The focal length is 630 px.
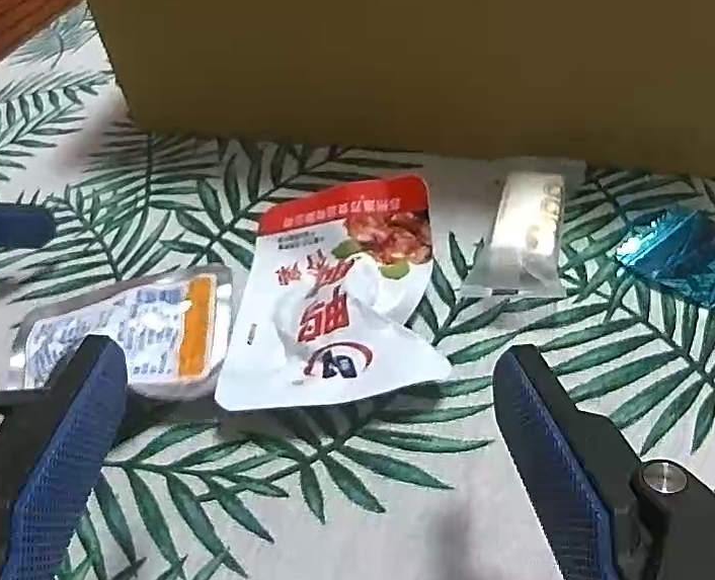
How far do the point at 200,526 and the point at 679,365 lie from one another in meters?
0.146

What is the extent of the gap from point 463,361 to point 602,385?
0.141 feet

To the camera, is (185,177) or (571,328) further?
(185,177)

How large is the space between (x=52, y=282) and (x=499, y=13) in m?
0.204

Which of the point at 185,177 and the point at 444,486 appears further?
the point at 185,177

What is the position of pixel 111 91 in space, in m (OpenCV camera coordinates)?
(-0.150, -0.118, 0.346)

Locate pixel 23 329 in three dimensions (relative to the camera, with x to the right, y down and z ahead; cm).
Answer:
(-12.7, 1.9, 21.5)

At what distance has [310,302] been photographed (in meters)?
0.197

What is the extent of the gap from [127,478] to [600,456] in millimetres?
140

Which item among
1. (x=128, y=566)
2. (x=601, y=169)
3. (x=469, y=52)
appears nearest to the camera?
(x=128, y=566)

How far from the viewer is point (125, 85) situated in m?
0.281

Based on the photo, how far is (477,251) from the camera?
21.7cm

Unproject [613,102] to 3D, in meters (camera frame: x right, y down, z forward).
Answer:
(0.095, -0.065, 0.208)

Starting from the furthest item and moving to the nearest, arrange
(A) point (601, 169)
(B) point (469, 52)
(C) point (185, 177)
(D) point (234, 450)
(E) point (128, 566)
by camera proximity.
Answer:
(C) point (185, 177)
(A) point (601, 169)
(B) point (469, 52)
(D) point (234, 450)
(E) point (128, 566)

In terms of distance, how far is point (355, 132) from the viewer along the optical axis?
0.259 metres

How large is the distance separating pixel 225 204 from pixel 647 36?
0.583 ft

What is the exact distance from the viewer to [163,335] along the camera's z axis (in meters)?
0.198

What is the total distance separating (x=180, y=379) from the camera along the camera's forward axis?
186mm

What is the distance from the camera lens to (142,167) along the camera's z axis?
283mm

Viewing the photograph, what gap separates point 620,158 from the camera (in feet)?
0.743

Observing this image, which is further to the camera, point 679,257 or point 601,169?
point 601,169

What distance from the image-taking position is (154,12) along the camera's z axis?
0.781ft
